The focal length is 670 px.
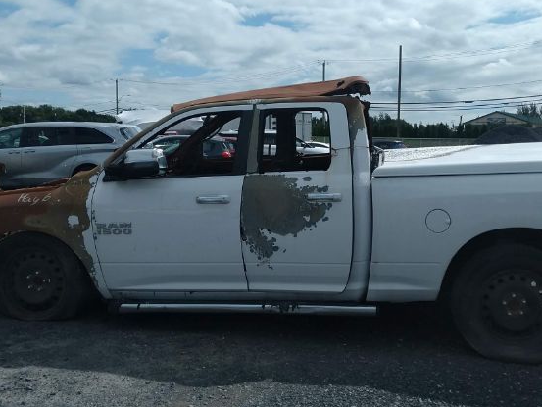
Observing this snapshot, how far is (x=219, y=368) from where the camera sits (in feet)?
14.9

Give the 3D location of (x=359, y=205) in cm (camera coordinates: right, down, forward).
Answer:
(62, 1, 468)

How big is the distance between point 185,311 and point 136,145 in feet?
4.44

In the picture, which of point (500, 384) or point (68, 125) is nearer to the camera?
point (500, 384)

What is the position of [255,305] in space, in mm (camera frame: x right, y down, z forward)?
(-112, 741, 4940)

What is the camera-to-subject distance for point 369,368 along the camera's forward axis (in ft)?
14.8

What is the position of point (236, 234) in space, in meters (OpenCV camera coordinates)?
(-0.25, 0.23, 4.89)

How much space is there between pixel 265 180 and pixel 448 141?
43149 mm

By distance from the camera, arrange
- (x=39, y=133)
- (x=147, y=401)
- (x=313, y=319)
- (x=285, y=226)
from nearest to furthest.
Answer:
(x=147, y=401), (x=285, y=226), (x=313, y=319), (x=39, y=133)

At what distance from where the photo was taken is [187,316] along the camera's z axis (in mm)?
5721

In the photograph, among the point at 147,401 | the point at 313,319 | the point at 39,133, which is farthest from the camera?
the point at 39,133

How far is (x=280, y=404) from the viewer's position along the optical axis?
3965 millimetres

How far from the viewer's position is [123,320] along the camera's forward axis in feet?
18.4

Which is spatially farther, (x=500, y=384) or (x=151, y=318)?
(x=151, y=318)

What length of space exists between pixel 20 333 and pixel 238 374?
1.89 metres

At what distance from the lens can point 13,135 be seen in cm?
1543

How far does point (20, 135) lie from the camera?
50.5ft

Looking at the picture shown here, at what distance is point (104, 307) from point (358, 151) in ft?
8.87

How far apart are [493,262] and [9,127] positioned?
13338 mm

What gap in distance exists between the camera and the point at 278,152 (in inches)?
222

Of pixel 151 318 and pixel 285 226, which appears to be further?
pixel 151 318

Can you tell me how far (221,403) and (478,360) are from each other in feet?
6.00

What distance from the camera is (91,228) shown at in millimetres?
5192
